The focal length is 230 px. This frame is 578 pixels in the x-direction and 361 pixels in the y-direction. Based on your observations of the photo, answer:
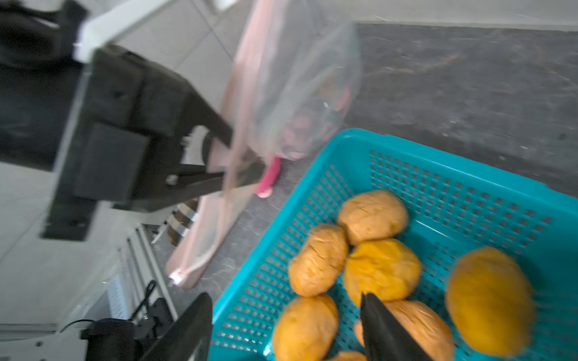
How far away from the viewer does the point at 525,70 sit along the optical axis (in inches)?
13.30

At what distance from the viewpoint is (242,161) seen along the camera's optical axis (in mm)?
150

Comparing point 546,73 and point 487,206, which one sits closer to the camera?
point 487,206

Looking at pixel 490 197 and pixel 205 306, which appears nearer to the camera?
pixel 205 306

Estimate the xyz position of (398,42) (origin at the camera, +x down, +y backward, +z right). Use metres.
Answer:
(-0.273, -0.476, 0.231)

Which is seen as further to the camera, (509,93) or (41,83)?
(509,93)

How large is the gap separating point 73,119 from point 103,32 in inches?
1.35

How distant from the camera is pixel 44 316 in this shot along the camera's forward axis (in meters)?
0.540

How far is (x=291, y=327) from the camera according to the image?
10.73 inches

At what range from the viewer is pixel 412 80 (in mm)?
418

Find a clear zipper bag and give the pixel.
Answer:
(292, 72)

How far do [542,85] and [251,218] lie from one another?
1.600 feet

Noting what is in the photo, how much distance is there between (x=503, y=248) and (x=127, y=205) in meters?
0.332

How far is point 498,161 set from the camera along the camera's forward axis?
0.302m

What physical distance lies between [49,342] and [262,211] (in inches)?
12.08

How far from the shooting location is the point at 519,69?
0.342 meters

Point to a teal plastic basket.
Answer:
(470, 178)

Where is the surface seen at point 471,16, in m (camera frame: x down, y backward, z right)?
(-0.287, -0.419, 0.342)

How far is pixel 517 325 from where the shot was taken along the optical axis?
0.196m
